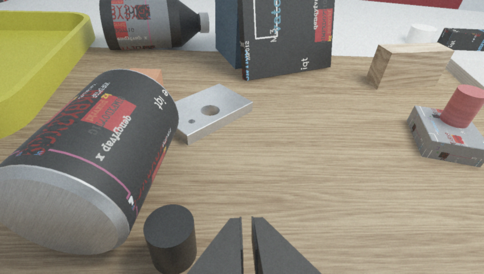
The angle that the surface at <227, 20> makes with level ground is 90°.
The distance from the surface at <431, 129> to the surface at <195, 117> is 22 cm.
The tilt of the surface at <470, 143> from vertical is 89°.
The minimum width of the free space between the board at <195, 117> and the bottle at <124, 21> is 13 cm.
